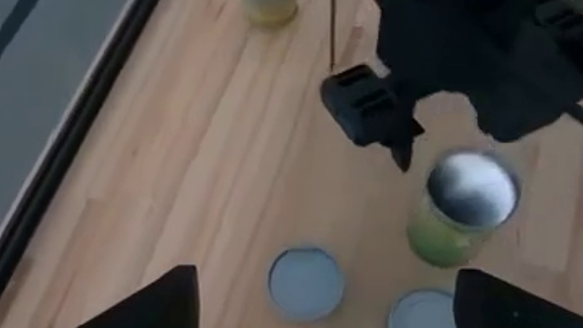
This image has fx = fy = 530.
**Question:** How far away does the spot at column 161, row 242 sit from the point where this was shot?
**Answer:** ~0.528m

**Question:** For the log: distance between the spot at column 70, row 205 and the spot at column 60, row 286?
**Answer:** ~0.089m

**Question:** The spot at column 393, row 317 or the spot at column 70, row 205: which one is nearer the camera?
**Answer:** the spot at column 393, row 317

